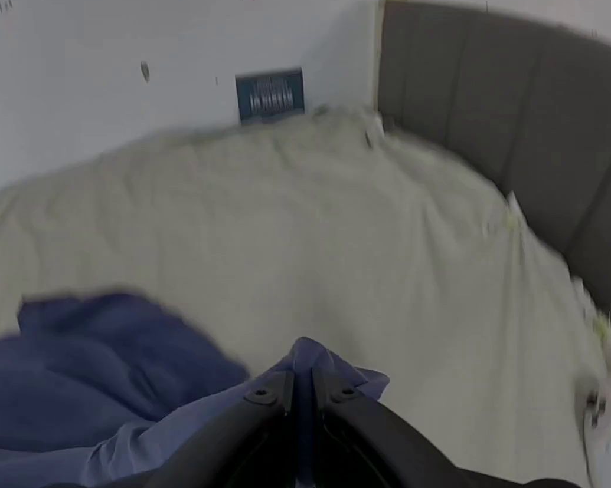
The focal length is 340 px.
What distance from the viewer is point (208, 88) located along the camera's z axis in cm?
76.2

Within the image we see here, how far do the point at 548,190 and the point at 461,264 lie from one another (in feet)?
0.511

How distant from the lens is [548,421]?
0.226m

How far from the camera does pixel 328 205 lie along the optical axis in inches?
18.62

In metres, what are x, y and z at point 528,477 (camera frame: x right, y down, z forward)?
(0.184, 0.198, 0.195)

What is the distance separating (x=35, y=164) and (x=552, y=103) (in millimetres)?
1126

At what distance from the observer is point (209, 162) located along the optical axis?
2.018 ft

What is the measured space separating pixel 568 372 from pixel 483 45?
0.449 m

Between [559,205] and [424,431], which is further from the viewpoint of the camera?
[559,205]

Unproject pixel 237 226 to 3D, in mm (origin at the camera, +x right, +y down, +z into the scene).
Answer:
(-93, -24, 454)

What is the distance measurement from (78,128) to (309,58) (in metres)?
0.629

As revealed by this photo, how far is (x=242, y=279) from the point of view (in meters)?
0.381

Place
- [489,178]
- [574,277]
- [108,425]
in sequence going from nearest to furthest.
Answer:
[108,425]
[574,277]
[489,178]

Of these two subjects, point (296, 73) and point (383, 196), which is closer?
point (383, 196)

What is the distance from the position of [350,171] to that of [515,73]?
0.979ft

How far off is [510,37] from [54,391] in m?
0.681

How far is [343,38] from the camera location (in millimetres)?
763

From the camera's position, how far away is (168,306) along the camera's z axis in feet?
1.163

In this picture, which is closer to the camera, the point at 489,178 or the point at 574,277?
the point at 574,277

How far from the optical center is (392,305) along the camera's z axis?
33.8 centimetres

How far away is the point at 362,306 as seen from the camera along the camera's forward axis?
1.117ft

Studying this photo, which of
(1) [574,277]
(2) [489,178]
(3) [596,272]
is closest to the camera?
(3) [596,272]

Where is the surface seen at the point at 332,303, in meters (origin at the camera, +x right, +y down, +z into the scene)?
(0.028, 0.062, 0.348)
